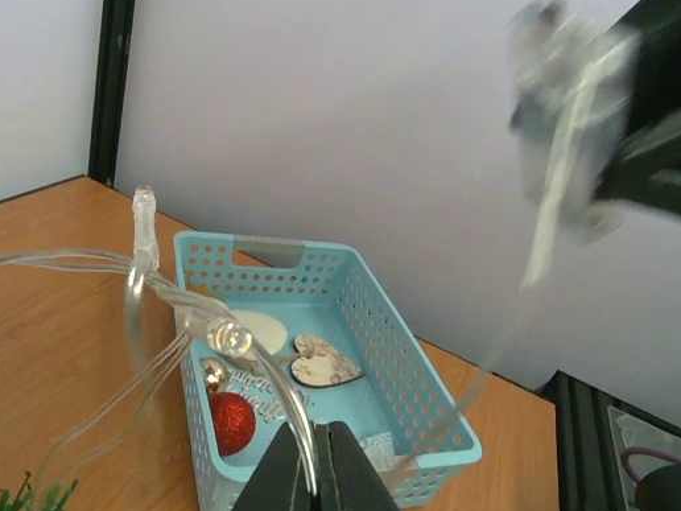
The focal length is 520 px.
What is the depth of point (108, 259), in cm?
58.9
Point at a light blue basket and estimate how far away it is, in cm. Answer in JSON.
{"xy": [320, 288], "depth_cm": 61.7}
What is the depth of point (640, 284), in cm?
58.8
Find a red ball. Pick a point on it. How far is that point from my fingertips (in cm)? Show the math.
Where the fingertips would meet: at (315, 455), depth ~ 9.5 cm
Red ball: at (235, 420), depth ~ 39.9 cm
Forward = object depth - fingertip depth = 39.9 - 9.5 = 30.4 cm
Right of the fingertips ~ -5.8 cm
Down from the fingertips ~ 8.4 cm
Total distance = sqrt(forward**2 + right**2 + down**2) = sqrt(30.4**2 + (-5.8)**2 + 8.4**2) = 32.1 cm
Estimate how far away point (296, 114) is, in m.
0.668
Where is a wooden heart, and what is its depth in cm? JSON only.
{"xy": [320, 367], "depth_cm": 53.1}
